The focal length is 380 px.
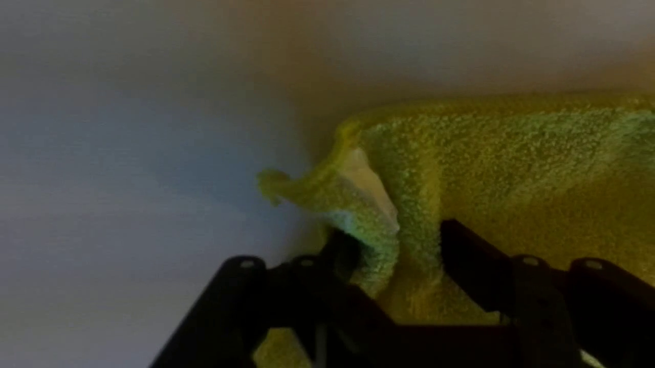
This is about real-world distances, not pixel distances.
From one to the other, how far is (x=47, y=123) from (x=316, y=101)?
0.098 meters

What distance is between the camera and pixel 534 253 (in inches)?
6.33

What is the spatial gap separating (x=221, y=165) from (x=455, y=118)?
8.8cm

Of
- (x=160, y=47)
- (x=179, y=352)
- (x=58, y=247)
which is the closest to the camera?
(x=179, y=352)

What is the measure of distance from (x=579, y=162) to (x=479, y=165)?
41 millimetres

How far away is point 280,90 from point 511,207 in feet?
0.337

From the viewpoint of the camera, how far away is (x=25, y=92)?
13.3 centimetres

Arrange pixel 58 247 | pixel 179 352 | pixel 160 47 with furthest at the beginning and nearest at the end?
pixel 58 247, pixel 160 47, pixel 179 352

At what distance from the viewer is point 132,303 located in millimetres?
170

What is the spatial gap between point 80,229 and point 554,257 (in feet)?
0.656

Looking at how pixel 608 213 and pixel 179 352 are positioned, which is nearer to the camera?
pixel 179 352

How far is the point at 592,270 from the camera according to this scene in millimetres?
116

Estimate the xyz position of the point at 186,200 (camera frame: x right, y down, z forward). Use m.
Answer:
(-0.057, 0.006, 0.150)

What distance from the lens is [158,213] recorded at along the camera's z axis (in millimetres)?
153

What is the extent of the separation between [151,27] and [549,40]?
5.35 inches

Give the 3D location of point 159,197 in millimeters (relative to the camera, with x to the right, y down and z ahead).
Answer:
(-67, 5, 150)

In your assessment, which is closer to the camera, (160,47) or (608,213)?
(160,47)

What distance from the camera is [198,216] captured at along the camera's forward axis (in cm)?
15.3

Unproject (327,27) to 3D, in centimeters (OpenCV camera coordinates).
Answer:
(0.0, -5.3, 12.6)

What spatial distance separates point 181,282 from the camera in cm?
16.6

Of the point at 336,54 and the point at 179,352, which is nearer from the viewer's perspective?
the point at 179,352

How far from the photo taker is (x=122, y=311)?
0.562 ft

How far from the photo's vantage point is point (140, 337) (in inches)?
6.99
